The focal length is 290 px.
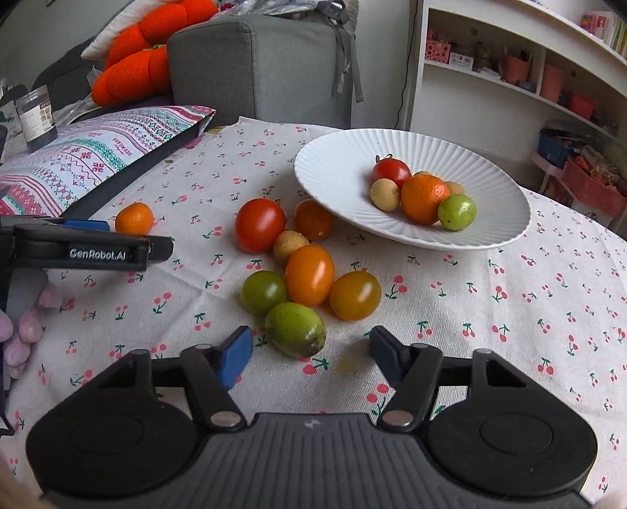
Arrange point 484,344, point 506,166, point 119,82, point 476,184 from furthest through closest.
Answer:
point 506,166 > point 119,82 > point 476,184 > point 484,344

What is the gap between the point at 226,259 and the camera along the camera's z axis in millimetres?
214

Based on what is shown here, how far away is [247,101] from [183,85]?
0.138 meters

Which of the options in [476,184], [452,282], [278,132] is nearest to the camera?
[452,282]

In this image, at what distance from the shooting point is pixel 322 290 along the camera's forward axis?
17.0 cm

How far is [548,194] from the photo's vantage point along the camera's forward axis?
0.956m

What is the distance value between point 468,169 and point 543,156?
1138 mm

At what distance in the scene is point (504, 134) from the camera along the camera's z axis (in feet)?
3.305

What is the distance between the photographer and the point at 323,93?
2.228ft

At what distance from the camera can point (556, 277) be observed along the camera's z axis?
7.90 inches

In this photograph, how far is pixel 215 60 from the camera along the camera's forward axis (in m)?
0.368

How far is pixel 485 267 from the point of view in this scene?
207mm

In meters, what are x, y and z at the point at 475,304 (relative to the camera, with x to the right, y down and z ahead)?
(0.115, 0.027, 0.179)

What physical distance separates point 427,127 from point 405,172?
3.696ft

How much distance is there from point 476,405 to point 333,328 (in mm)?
118

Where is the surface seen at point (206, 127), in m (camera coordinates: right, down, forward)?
(-0.187, -0.250, 0.457)

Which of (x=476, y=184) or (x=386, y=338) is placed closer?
(x=386, y=338)

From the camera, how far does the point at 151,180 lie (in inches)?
12.32

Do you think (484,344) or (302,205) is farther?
(302,205)

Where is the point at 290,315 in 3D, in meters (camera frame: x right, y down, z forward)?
(-0.010, 0.025, 0.150)

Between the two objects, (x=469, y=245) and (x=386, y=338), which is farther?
(x=469, y=245)

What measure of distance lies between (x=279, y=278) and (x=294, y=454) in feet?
0.432

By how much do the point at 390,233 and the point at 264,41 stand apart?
40.8 cm
